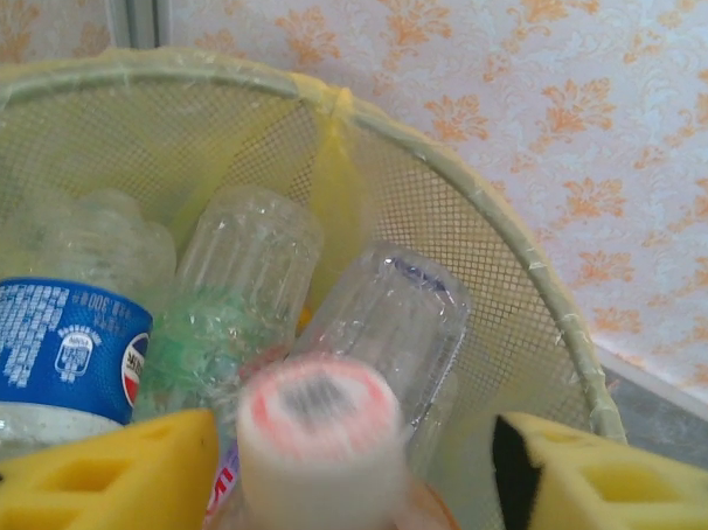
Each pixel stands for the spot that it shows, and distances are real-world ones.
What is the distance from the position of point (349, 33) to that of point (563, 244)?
28.8cm

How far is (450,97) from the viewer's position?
38.2 centimetres

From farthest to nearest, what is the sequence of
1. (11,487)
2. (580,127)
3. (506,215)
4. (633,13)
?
(580,127) > (633,13) > (506,215) > (11,487)

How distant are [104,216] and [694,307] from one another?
533 mm

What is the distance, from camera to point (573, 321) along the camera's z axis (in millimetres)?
176

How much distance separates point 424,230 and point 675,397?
52.4 cm

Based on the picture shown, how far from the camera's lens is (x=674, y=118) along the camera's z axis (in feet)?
1.093

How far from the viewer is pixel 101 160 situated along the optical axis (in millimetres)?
168

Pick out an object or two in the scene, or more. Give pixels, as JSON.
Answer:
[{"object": "blue label", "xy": [57, 343]}, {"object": "red-orange labelled bottle", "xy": [320, 443]}]

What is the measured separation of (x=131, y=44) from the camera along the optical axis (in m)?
0.413

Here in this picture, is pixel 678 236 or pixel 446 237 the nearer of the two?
pixel 446 237

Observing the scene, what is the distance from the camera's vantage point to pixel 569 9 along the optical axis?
11.88 inches

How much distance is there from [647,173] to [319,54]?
11.32 inches

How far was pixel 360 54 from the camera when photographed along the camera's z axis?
37.9 cm

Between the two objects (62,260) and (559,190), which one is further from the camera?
(559,190)

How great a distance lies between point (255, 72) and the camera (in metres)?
0.177

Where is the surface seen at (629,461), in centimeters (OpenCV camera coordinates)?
(4.2, 3.0, 7.0)

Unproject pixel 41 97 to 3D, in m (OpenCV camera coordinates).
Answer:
(-0.098, -0.053, 0.141)
